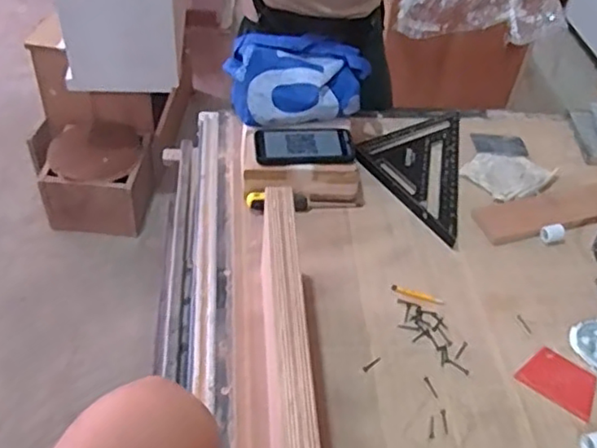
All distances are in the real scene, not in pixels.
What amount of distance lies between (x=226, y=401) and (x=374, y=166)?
20.82 inches

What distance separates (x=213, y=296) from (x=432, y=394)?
1.186ft

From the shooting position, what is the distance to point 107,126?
76.38 inches

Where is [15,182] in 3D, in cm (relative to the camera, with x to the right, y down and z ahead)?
(-93.2, -13.8, 205.2)

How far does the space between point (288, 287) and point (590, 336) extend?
1.631 ft

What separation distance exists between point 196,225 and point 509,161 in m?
0.61

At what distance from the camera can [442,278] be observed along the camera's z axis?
100.6 cm

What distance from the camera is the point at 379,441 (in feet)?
2.67

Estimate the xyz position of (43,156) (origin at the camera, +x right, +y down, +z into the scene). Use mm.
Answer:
(-741, -195, 1814)

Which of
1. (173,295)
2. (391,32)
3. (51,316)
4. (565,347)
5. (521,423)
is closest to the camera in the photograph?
(521,423)

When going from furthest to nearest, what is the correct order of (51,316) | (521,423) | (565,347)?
(51,316) > (565,347) > (521,423)

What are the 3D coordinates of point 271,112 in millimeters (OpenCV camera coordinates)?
(-48, -199, 1116)

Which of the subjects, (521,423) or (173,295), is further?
(173,295)

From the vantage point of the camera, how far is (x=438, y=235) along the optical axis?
1069mm

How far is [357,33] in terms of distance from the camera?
4.112ft

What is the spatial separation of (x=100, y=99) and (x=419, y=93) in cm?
101.0

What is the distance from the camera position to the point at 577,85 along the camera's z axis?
2.46 meters

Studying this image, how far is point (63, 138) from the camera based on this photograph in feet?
6.28

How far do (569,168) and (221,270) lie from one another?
2.291 feet

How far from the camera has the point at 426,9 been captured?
1894 millimetres

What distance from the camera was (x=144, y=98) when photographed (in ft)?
6.18

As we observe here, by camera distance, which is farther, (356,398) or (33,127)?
(33,127)

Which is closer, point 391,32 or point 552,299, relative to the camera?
point 552,299
